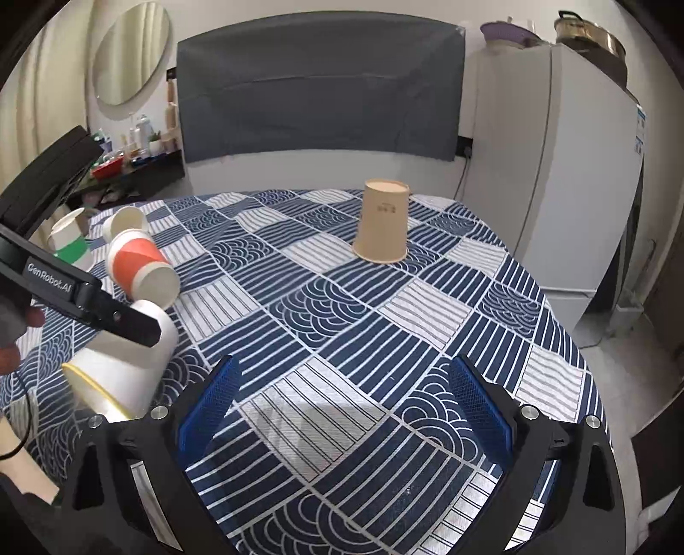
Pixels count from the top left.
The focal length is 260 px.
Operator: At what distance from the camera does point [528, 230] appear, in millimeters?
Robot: 559 millimeters.
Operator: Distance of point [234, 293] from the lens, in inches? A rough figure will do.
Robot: 10 inches.
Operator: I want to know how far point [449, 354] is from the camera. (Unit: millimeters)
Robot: 203 millimeters.
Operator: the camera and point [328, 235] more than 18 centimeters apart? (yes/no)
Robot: Yes.
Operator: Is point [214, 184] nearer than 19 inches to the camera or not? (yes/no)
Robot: No.
